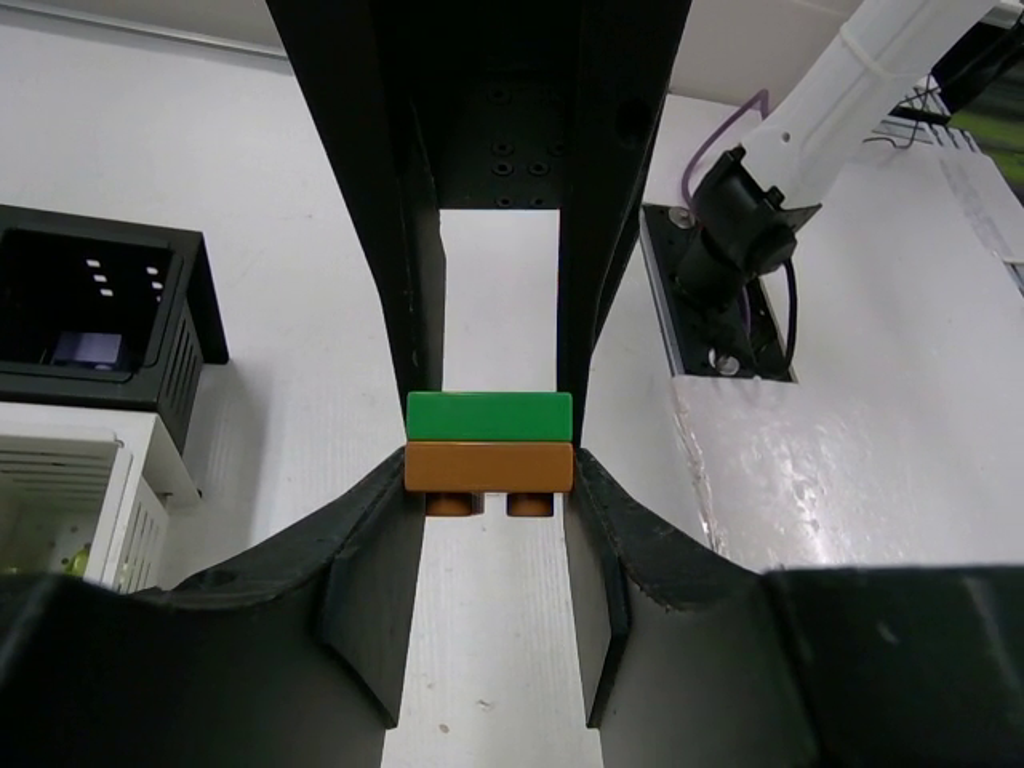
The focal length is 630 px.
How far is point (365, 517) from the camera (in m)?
0.100
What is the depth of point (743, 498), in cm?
50.1
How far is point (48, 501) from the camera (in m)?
0.334
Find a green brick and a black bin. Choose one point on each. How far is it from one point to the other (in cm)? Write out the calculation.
Green brick: at (538, 416), depth ~ 12.0 cm
Black bin: at (108, 303), depth ~ 37.1 cm
Difference across the image ~ 25.5 cm
Depth difference = 37.1 - 12.0 = 25.1 cm
Straight-line distance = sqrt(difference across the image**2 + depth difference**2) = sqrt(25.5**2 + 25.1**2) = 35.8 cm
